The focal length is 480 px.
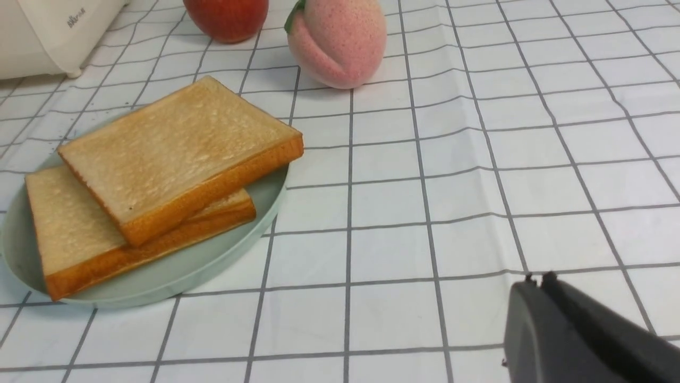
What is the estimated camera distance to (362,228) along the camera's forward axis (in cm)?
28.6

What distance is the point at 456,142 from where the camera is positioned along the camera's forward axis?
32.7 cm

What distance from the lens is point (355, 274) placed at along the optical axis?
263mm

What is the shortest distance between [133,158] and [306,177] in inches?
4.23

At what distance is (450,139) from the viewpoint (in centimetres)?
33.1

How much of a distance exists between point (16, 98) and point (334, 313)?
1.321ft

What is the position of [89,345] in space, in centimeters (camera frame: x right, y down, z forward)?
(-13.8, 7.7, 25.6)

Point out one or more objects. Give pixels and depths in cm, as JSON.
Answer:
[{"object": "plate", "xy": [159, 279], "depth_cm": 27.4}]

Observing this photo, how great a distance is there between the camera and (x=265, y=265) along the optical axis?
0.907 ft

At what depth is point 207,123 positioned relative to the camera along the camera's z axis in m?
0.315

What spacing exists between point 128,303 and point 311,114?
0.192 metres

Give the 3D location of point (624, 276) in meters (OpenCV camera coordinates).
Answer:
(0.135, 0.038, 0.239)

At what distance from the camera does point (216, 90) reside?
1.131 feet

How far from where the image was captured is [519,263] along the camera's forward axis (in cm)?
25.3

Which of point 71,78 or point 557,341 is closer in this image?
point 557,341

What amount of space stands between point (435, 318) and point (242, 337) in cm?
9.8

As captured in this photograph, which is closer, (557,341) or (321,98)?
(557,341)

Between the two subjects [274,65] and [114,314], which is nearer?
[114,314]
